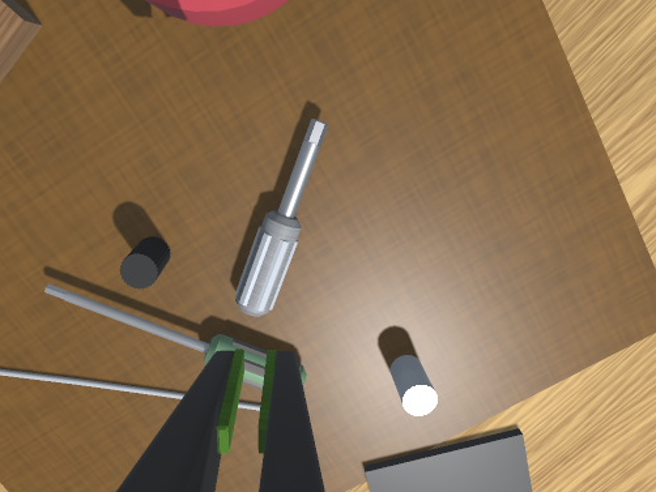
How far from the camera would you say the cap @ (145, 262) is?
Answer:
about 23.5 cm
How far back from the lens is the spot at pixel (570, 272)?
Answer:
about 28.5 cm
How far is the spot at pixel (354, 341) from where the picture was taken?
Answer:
about 28.6 cm
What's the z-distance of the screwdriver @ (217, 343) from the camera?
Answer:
about 26.3 cm
